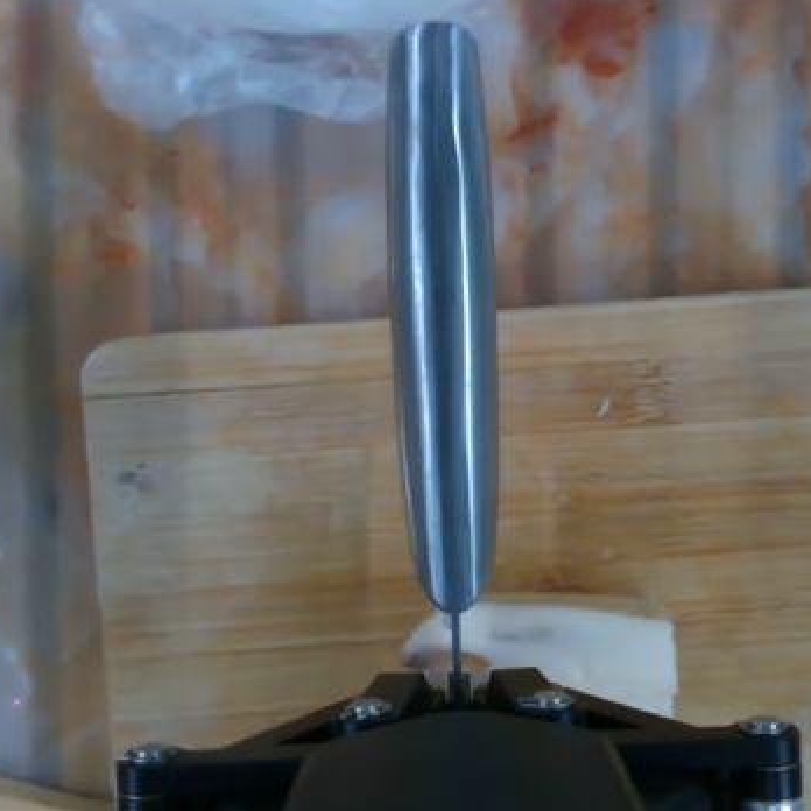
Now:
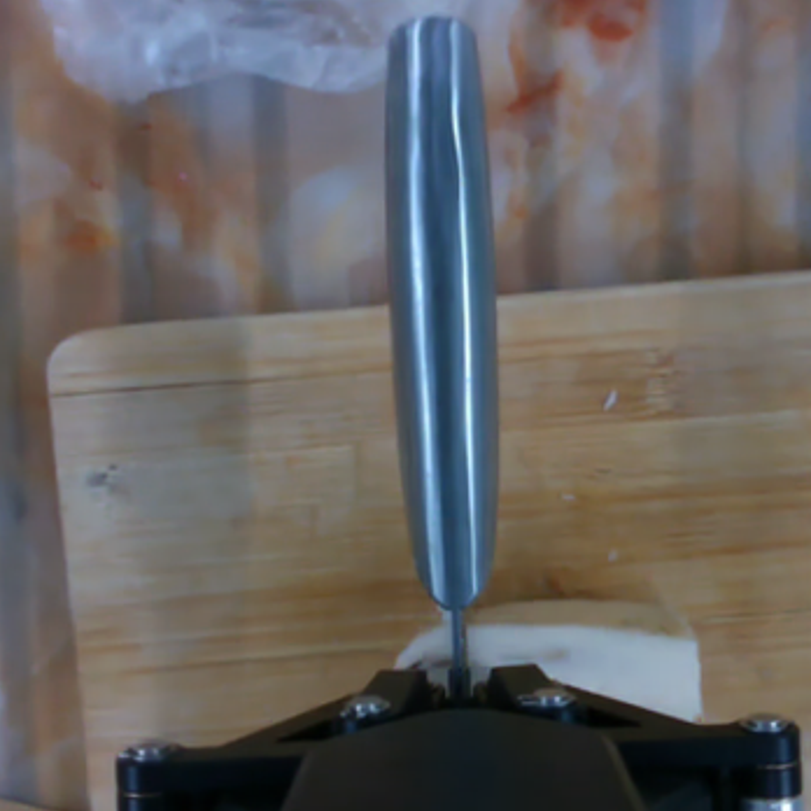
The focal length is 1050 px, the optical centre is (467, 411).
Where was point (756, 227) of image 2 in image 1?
[738, 249]
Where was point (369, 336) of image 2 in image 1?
[379, 346]
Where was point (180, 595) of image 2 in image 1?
[200, 586]
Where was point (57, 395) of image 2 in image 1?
[90, 398]
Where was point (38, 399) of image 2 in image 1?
[72, 403]
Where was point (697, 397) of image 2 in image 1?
[684, 405]
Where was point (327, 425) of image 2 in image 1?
[339, 428]
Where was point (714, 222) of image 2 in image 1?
[700, 244]
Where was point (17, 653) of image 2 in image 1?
[45, 642]
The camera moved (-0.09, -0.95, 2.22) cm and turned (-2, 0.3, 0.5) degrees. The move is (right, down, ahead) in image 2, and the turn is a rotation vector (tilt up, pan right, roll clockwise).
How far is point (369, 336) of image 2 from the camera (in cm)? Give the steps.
Same point in image 1: (379, 346)
Lens distortion: small
Corrected for the turn = (379, 346) rotated by (2, -0.3, -0.5) degrees = (372, 310)
Disparity in y = 310 - 336 = -26 px
Pixels from centre = 310 - 411 = -101 px
Depth = (focal length * move down - pixels from centre * move ahead) / disparity = (1050 * (-0.95) - (-101) * 2.22) / (-26) = (-997.5 - (-224.22)) / (-26) = -773.28 / (-26) = 29.7 cm
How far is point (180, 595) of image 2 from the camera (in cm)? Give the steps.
Same point in image 1: (200, 586)
Lens distortion: small
Corrected for the turn = (200, 586) rotated by (2, -0.3, -0.5) degrees = (197, 551)
Disparity in y = 551 - 595 = -44 px
Pixels from centre = 551 - 411 = 140 px
Depth = (focal length * move down - pixels from centre * move ahead) / disparity = (1050 * (-0.95) - 140 * 2.22) / (-44) = (-997.5 - 310.8) / (-44) = -1308.3 / (-44) = 29.7 cm
